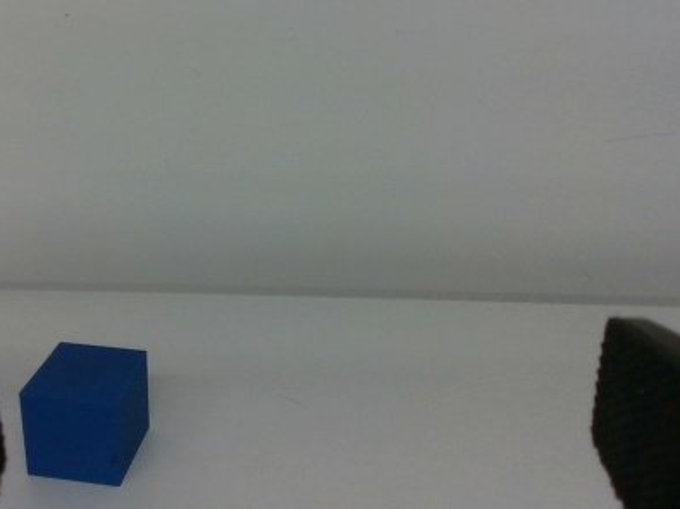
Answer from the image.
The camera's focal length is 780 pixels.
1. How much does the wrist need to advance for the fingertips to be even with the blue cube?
24.6 cm.
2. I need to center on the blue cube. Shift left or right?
Left.
